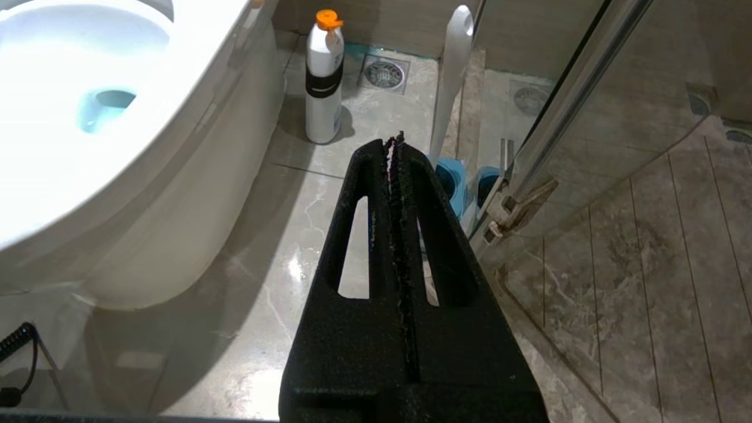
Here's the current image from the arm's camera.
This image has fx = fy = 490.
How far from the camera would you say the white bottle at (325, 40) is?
Approximately 72.6 centimetres.
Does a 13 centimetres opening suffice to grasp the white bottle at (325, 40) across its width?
yes
